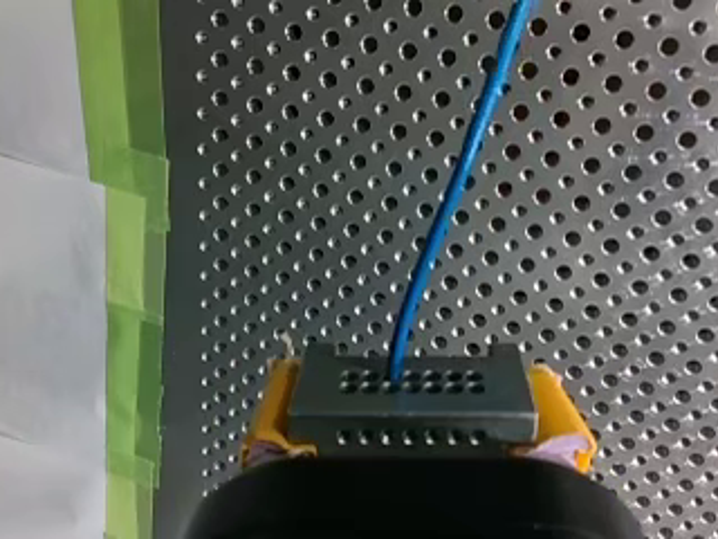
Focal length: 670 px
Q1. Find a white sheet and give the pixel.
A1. (3, 279)

